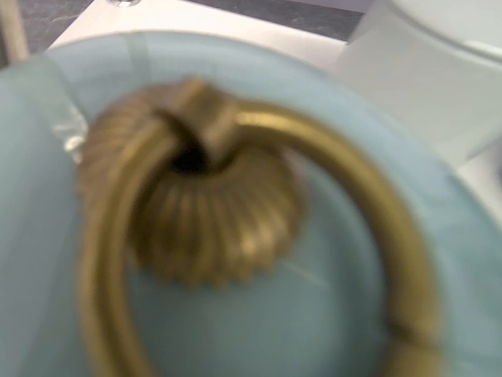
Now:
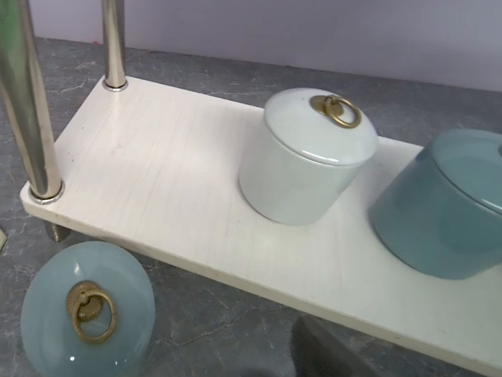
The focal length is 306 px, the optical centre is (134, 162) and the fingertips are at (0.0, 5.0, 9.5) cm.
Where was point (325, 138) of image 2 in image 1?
out of view
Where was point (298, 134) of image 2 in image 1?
[461, 16]
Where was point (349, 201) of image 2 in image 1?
[480, 161]
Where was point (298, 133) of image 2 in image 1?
[461, 14]
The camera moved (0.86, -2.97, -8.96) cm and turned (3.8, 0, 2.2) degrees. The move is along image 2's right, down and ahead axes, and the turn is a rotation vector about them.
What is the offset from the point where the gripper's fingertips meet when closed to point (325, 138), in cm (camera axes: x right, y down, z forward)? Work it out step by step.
Same point in image 1: out of view, so can't triangulate
Estimated depth ≈ 19.8 cm
Right of the camera ≈ 12.4 cm
Down from the camera ≈ -1.4 cm
From the fingertips = (right, down, depth) - fingertips = (12.4, -1.4, 19.8) - (0.0, 5.0, 9.5) = (12.4, -6.4, 10.3) cm
Between the fingers? no
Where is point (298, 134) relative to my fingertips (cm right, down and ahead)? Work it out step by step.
Same point in image 1: (461, 16)
Lens distortion: small
With the camera's turn undone = (461, 16) rotated by (-3.8, 0, -2.2) degrees = (446, 28)
Parallax in x = 446 - 298 = 148 px
Pixels from centre = 446 - 134 = 312 px
Depth = (focal length * move right - pixels from centre * move ahead) / parallax = (306 * 0.86 - 312 * (-8.96)) / 148 = (263.16 - (-2795.52)) / 148 = 3058.68 / 148 = 20.7 cm
Right of the camera ≈ 11.1 cm
Down from the camera ≈ -1.7 cm
From the fingertips = (right, down, depth) - fingertips = (11.1, -1.7, 20.7) - (0.0, 5.0, 9.5) = (11.1, -6.7, 11.2) cm
Between the fingers? no
